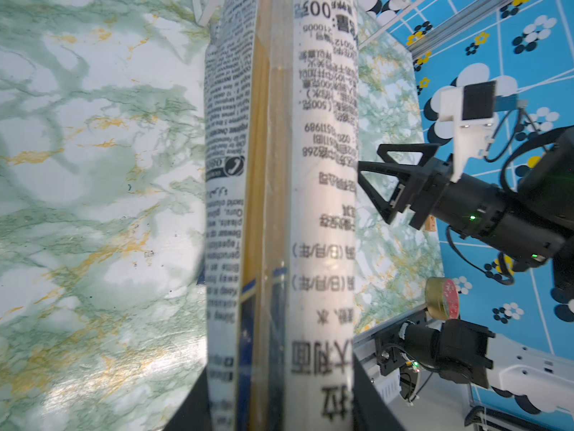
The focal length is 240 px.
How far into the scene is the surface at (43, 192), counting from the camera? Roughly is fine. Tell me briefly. The depth of the surface at (43, 192) is 21 centimetres.
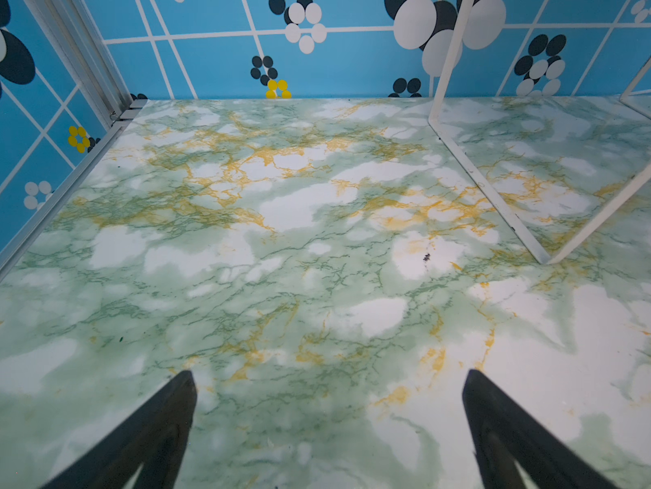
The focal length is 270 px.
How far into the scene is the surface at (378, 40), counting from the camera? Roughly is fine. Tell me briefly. The depth of the surface at (378, 40) is 36 centimetres.
